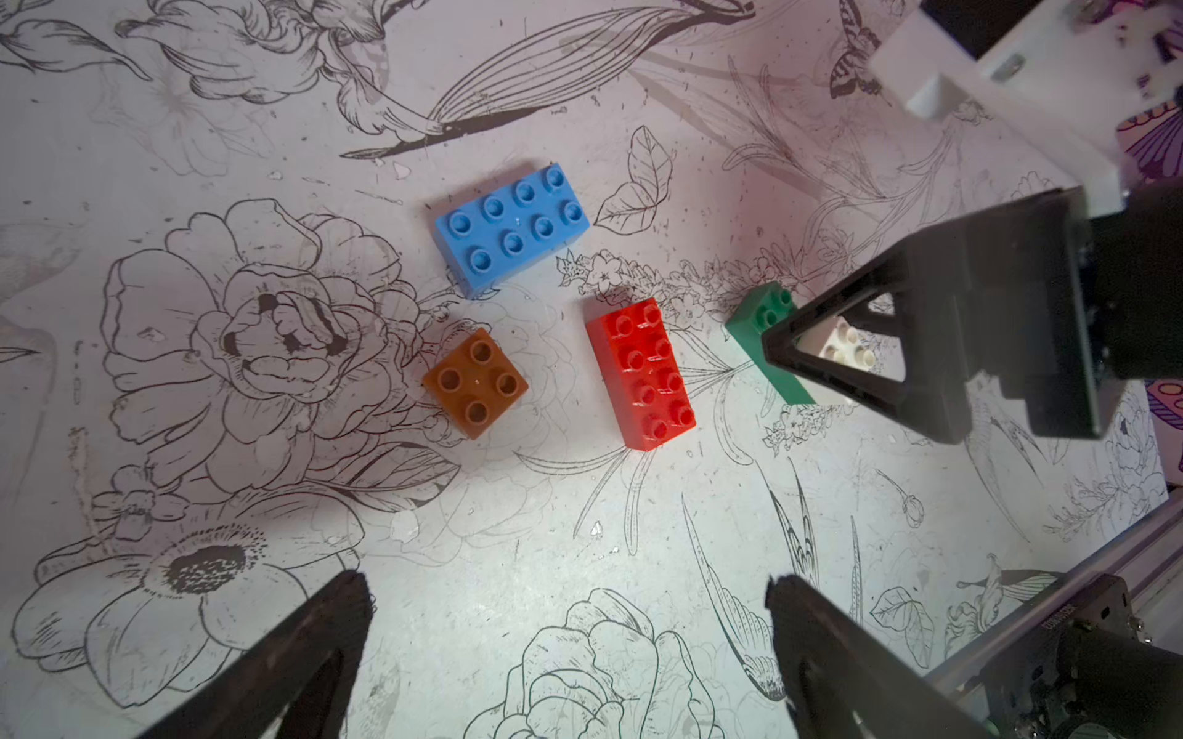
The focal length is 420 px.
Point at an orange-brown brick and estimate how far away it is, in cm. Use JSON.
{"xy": [475, 383], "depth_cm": 17.0}
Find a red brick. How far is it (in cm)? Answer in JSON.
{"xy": [643, 370], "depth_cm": 19.9}
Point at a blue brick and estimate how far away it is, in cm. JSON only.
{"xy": [511, 227], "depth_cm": 18.1}
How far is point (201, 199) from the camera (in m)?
0.160
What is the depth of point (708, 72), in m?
0.256
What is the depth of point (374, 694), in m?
0.165
